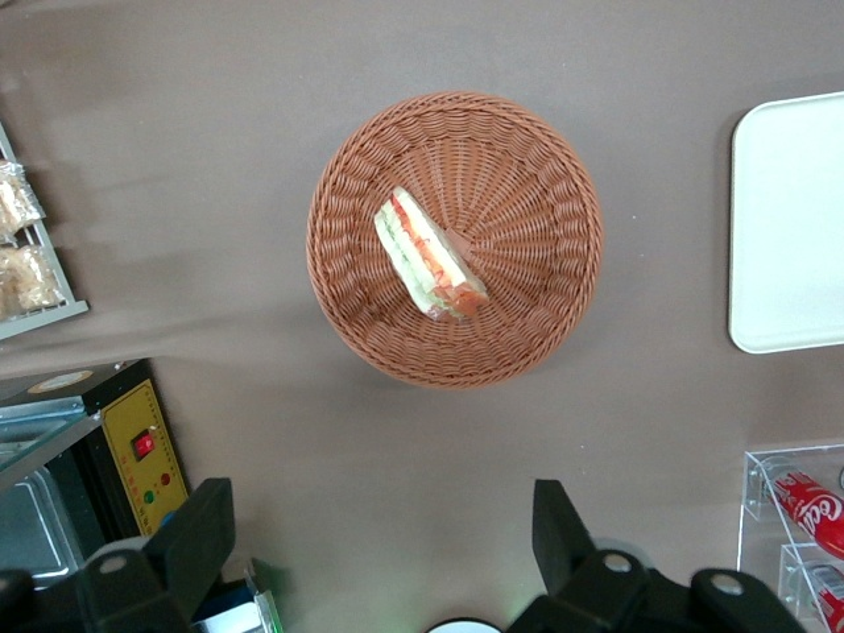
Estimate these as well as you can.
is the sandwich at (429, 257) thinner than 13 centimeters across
yes
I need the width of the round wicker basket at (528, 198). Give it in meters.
I'd put it at 0.290 meters.
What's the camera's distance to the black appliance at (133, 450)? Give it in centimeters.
Roughly 54.4 centimeters from the viewpoint.
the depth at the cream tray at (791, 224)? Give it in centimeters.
Roughly 54.2 centimeters.
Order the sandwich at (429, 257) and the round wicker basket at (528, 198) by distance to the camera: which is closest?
The sandwich.
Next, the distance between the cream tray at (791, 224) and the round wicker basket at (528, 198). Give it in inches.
I'd say 11.2 inches.
